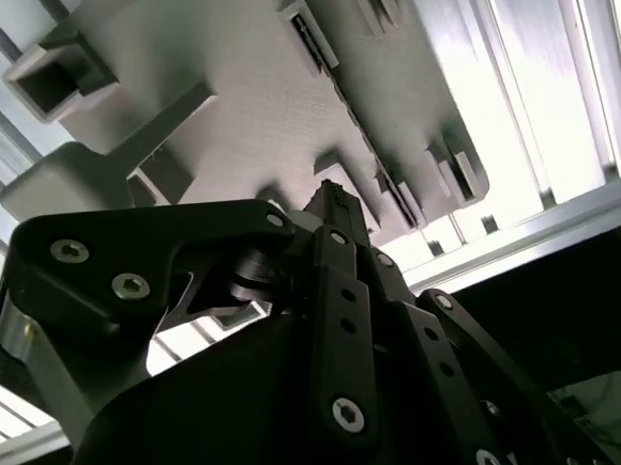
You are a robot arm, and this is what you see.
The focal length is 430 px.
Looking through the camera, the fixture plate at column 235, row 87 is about 0.241 meters away.
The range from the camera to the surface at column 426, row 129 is 0.251 meters.
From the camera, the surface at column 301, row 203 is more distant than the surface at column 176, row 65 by 0.042 meters.
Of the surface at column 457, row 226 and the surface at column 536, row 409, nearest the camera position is the surface at column 536, row 409.
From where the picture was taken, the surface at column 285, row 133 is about 0.254 meters away.
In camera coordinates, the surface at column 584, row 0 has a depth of 0.219 meters.
